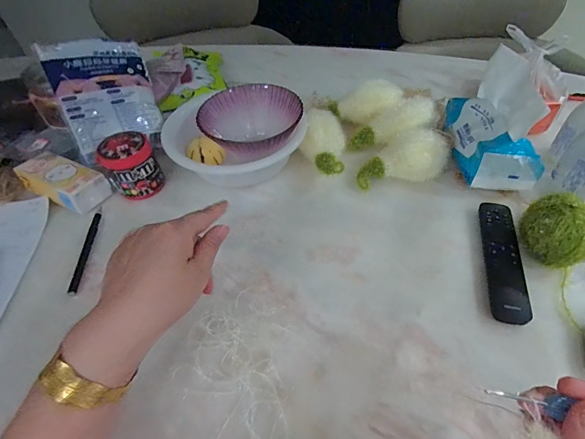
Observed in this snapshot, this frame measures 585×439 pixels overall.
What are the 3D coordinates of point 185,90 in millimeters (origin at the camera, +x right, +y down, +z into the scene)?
(-193, -234, 658)

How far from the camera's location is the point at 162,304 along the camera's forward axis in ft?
0.884

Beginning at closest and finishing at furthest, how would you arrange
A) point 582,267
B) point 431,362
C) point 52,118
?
1. point 431,362
2. point 582,267
3. point 52,118

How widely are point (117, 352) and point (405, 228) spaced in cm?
34.7

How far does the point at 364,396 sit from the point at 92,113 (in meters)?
0.499

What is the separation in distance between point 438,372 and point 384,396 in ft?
0.195

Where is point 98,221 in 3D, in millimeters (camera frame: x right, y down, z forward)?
(-261, 3, 498)

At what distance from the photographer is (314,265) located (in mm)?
432

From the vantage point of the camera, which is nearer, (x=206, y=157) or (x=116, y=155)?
(x=116, y=155)

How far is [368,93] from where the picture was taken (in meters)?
0.563

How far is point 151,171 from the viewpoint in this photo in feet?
1.650

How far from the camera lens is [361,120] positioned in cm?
58.2

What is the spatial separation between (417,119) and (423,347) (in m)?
0.336

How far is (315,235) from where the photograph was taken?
463 mm

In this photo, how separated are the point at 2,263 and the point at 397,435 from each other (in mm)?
486

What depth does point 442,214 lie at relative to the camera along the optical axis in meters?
0.468

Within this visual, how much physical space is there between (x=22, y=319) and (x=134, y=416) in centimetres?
18.5

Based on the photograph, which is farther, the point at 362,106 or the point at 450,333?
the point at 362,106

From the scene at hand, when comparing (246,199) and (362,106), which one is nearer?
(246,199)

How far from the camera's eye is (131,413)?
12.89 inches

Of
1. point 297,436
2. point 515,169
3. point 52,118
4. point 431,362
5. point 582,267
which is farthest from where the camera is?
point 52,118

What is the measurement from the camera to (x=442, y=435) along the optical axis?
0.301 meters

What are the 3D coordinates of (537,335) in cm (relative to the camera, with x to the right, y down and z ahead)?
(25.5, 12.0, 34.8)
